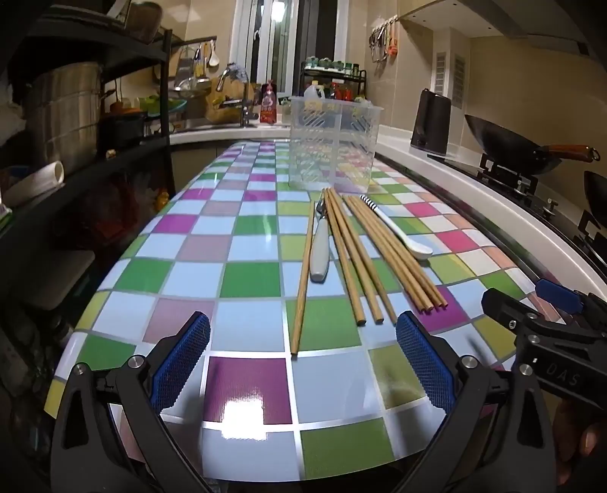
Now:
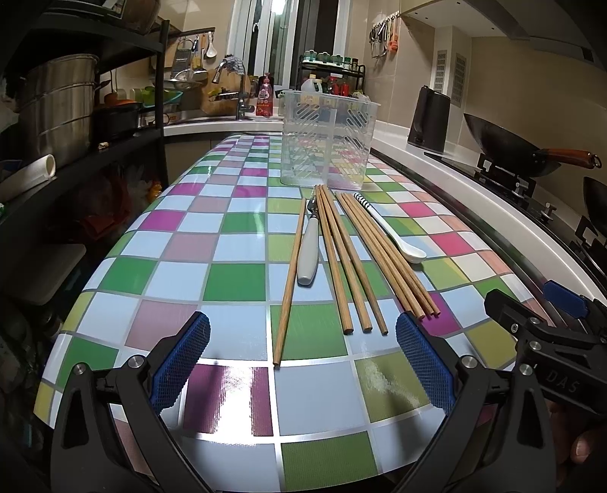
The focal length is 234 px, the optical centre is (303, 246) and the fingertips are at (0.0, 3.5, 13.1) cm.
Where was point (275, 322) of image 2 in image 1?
[290, 315]
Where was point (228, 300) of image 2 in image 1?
[244, 296]
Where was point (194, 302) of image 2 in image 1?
[210, 299]
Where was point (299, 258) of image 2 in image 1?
[311, 256]
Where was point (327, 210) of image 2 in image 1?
[336, 212]
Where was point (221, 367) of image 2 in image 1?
[239, 359]
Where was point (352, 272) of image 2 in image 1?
[362, 268]
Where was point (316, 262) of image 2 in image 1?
[328, 260]
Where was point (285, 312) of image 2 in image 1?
[300, 306]
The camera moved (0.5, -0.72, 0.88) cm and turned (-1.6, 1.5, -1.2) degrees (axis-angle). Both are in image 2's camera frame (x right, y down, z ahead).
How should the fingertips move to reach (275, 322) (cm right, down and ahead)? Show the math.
Same point in image 1: (290, 315)
Lens distortion: small
Without the rotation = (290, 315) rotated by (1.6, -1.5, 1.2) degrees = (283, 308)
Disparity in y = 308 - 322 = -14 px
Pixels from centre = 308 - 246 = 62 px
Depth = (focal length * move down - pixels from centre * move ahead) / disparity = (234 * (-0.72) - 62 * 0.88) / (-14) = (-168.48 - 54.56) / (-14) = -223.04 / (-14) = 15.9 cm
Right of the camera ≈ -2.0 cm
Down from the camera ≈ 5.3 cm
Offset = (right, down, depth) - fingertips = (-2.0, 5.3, 15.9) - (0.0, 3.5, 13.1) = (-2.0, 1.8, 2.8) cm
Between the fingers? no
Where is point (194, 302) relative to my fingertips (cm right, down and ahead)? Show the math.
Same point in image 1: (210, 299)
Lens distortion: too large to triangulate
Estimated depth ≈ 15.4 cm
Right of the camera ≈ -8.0 cm
Down from the camera ≈ 4.1 cm
Offset = (right, down, depth) - fingertips = (-8.0, 4.1, 15.4) - (0.0, 3.5, 13.1) = (-8.0, 0.6, 2.3) cm
Between the fingers? no
